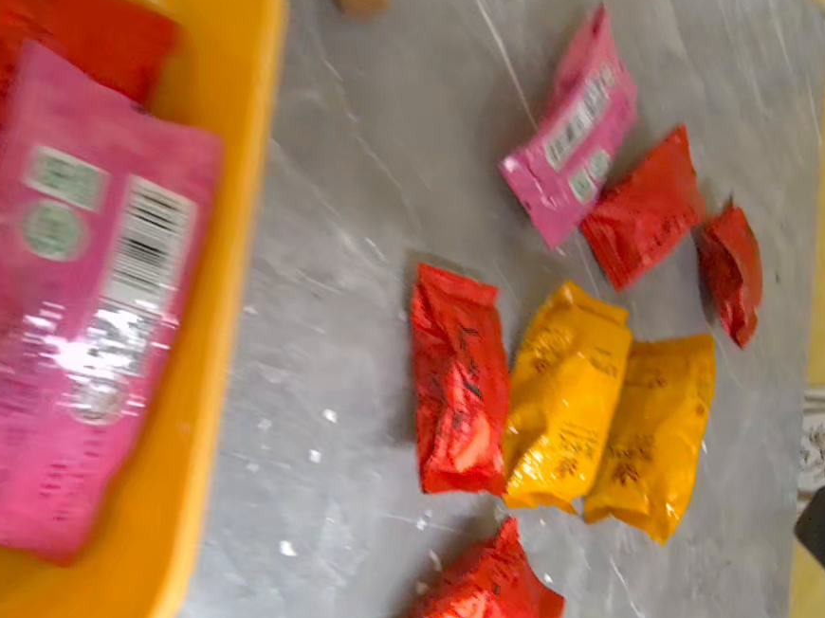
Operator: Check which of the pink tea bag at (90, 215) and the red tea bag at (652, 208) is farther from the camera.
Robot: The red tea bag
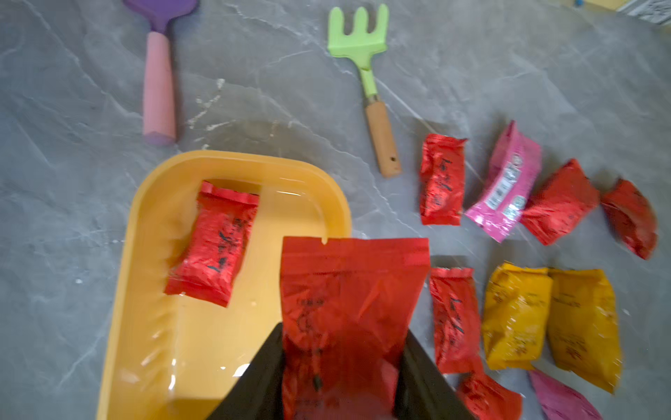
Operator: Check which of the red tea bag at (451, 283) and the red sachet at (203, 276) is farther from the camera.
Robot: The red tea bag
